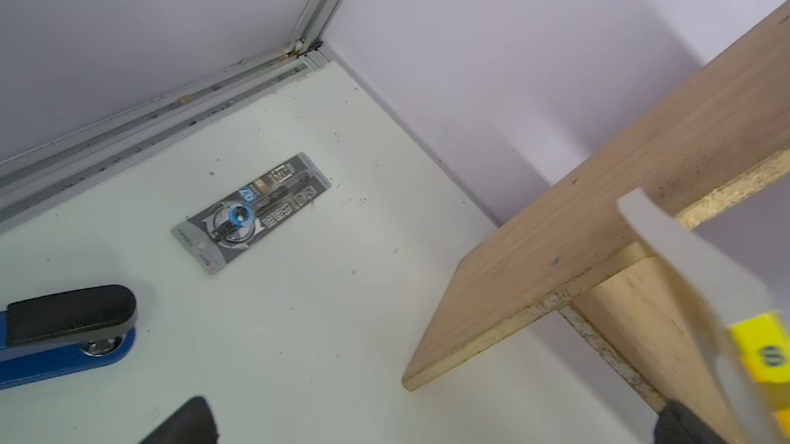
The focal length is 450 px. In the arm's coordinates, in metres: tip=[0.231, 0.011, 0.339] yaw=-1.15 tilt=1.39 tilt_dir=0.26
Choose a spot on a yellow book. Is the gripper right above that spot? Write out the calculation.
Yellow book: pixel (772, 364)
Where the gripper would land: below the picture
Gap right in the picture: about 0.080 m
Gap up in the picture: about 0.018 m
Picture right, in the arm's axes = (cos(yaw), sin(yaw)) = (cos(-1.15), sin(-1.15)) = (0.408, -0.913)
Picture up, in the arm's axes = (-sin(yaw), cos(yaw)) = (0.913, 0.408)
Move = gap right * picture right + gap up * picture up = 0.080 * (0.408, -0.913) + 0.018 * (0.913, 0.408) = (0.049, -0.066) m
New position = tip + move = (0.231, 0.011) + (0.049, -0.066) = (0.280, -0.055) m
Distance to move = sqrt(0.049^2 + (-0.066)^2) = 0.082 m
Lined up (within 0.02 m)? 0.082 >= 0.02, so no
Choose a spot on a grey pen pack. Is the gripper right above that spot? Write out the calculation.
Grey pen pack: pixel (254, 214)
Where the gripper would land: below the picture
Gap right in the picture: about 0.012 m
Gap up in the picture: about 0.279 m
Picture right, in the arm's axes = (cos(yaw), sin(yaw)) = (cos(-1.15), sin(-1.15)) = (0.408, -0.913)
Picture up, in the arm's axes = (-sin(yaw), cos(yaw)) = (0.913, 0.408)
Move = gap right * picture right + gap up * picture up = 0.012 * (0.408, -0.913) + 0.279 * (0.913, 0.408) = (0.260, 0.103) m
New position = tip + move = (0.231, 0.011) + (0.260, 0.103) = (0.491, 0.114) m
Distance to move = sqrt(0.260^2 + 0.103^2) = 0.280 m
Lined up (within 0.02 m)? 0.280 >= 0.02, so no
